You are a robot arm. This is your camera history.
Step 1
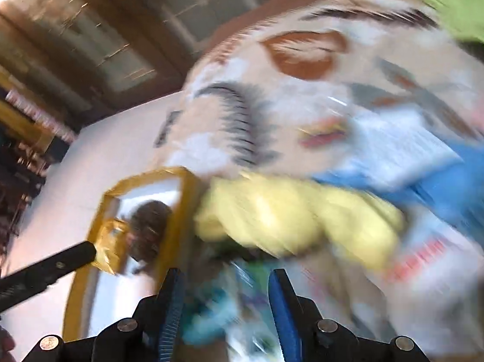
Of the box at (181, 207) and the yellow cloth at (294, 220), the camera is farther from the box.
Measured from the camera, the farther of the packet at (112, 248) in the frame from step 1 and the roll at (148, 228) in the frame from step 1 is the packet.
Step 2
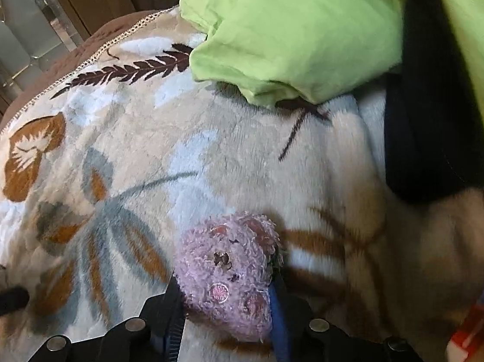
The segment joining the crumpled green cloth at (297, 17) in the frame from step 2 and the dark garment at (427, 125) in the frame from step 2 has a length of 8 centimetres.
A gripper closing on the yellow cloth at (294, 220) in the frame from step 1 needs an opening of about 6 centimetres.
